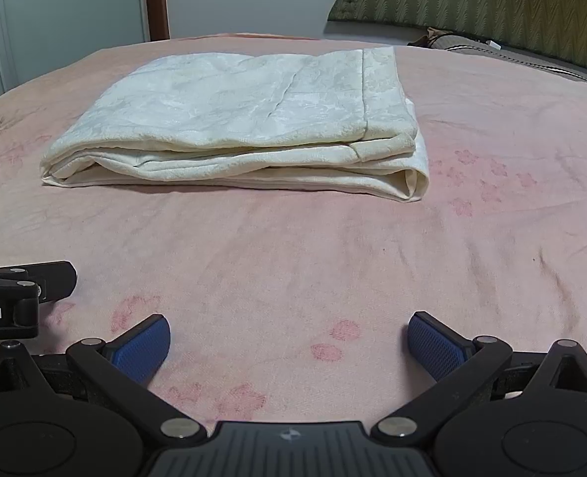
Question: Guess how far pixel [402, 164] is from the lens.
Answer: 208 mm

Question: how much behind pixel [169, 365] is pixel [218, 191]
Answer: 90 mm

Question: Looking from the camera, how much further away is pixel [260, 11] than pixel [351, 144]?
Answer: 1076 mm

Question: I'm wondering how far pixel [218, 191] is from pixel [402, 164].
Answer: 112 mm

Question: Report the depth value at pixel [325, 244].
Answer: 184 mm

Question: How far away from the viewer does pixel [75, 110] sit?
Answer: 352 mm

